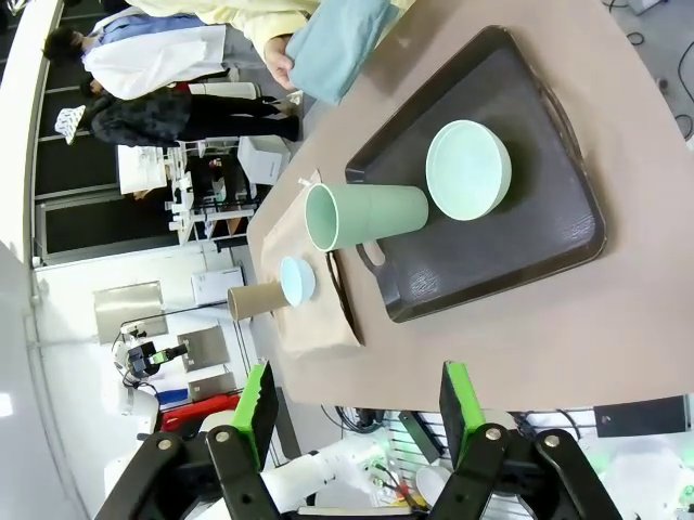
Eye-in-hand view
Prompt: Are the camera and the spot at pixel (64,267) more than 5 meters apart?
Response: No

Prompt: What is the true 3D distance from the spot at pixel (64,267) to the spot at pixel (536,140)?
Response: Taking depth into account, the spot at pixel (64,267) and the spot at pixel (536,140) are 4.49 meters apart.

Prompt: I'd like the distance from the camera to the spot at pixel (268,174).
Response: Relative to the camera, the spot at pixel (268,174) sits at a depth of 2.89 meters.

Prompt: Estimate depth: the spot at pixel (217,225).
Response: The distance between the camera and the spot at pixel (217,225) comes out to 3.60 meters.

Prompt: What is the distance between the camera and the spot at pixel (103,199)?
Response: The spot at pixel (103,199) lies at roughly 3.79 meters from the camera.

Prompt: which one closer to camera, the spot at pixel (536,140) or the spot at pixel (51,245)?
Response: Between the spot at pixel (536,140) and the spot at pixel (51,245), the lens is nearest to the spot at pixel (536,140).

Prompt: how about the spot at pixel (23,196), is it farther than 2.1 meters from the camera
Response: Yes

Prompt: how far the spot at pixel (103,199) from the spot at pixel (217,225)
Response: The spot at pixel (217,225) lies at a distance from the spot at pixel (103,199) of about 1.55 meters.

